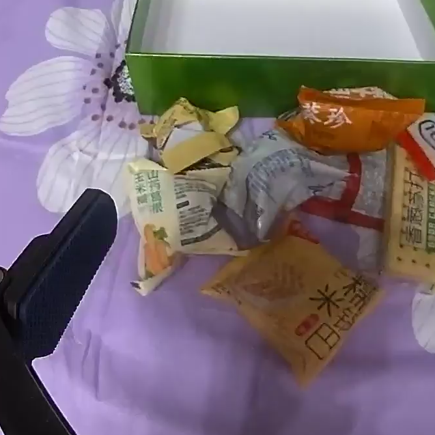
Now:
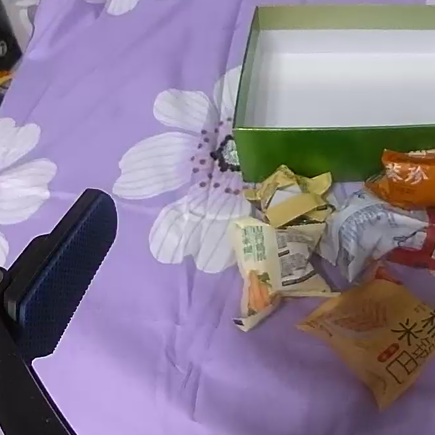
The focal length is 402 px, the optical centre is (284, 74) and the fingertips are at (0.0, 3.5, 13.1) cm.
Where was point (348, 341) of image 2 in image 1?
[260, 311]
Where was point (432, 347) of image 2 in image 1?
[354, 317]
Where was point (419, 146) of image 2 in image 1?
[340, 84]
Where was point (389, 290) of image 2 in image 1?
[305, 250]
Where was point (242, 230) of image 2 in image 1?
[136, 176]
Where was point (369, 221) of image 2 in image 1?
[281, 168]
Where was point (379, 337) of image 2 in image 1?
[295, 306]
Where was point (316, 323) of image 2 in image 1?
[222, 287]
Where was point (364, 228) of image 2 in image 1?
[275, 177]
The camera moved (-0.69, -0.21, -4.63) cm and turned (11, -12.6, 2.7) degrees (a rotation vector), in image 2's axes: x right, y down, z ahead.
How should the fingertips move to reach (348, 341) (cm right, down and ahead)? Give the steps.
Match in image 1: (260, 311)
Lens distortion: too large to triangulate
Depth ≈ 21.0 cm
Right of the camera ≈ 4.0 cm
Down from the camera ≈ 16.7 cm
Offset = (right, down, depth) - fingertips = (4.0, 16.7, 21.0) - (0.0, 3.5, 13.1) = (4.0, 13.2, 7.9) cm
Between the fingers? no
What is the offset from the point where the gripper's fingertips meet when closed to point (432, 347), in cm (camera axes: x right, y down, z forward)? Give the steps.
Match in image 1: (354, 317)
Lens distortion: too large to triangulate
Depth ≈ 20.1 cm
Right of the camera ≈ 9.4 cm
Down from the camera ≈ 17.4 cm
Offset = (right, down, depth) - fingertips = (9.4, 17.4, 20.1) - (0.0, 3.5, 13.1) = (9.4, 13.9, 7.0) cm
Between the fingers? no
